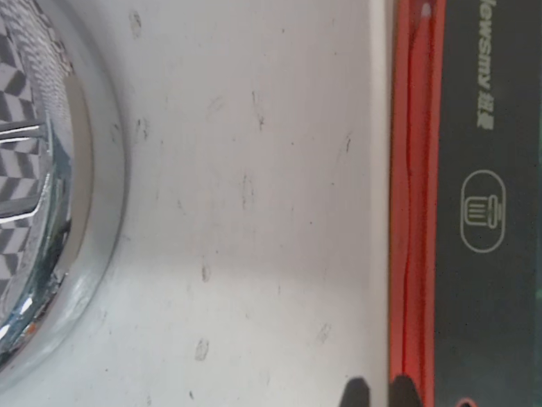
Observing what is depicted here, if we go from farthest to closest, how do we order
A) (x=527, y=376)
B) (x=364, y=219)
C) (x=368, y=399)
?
(x=364, y=219)
(x=527, y=376)
(x=368, y=399)

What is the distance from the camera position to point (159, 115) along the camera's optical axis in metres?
0.171

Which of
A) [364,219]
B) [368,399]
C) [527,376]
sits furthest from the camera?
[364,219]

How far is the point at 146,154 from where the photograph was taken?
169mm

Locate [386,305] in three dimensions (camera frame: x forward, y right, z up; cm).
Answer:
(13.8, 3.5, -2.9)

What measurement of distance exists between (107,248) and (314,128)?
79 mm

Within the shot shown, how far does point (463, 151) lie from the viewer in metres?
0.127

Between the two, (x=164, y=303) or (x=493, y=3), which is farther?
(x=164, y=303)

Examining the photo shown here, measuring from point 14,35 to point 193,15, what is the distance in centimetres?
5.8

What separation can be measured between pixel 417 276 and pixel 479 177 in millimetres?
32

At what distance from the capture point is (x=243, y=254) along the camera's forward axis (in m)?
0.159

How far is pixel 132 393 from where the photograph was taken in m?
0.162

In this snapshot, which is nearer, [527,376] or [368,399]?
[368,399]

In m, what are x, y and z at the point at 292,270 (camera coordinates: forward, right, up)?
(0.155, 0.008, -0.021)

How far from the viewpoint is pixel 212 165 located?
0.165m

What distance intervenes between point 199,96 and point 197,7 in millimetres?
32

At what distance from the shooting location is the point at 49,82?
0.528ft

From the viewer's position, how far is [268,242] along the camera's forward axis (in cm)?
15.8

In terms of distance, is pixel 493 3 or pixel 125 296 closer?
pixel 493 3

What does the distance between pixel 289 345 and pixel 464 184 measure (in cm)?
7.3

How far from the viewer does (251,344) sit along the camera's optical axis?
0.156 metres

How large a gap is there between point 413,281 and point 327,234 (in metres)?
0.034

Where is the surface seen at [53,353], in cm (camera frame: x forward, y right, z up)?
(16.9, -7.1, -4.7)
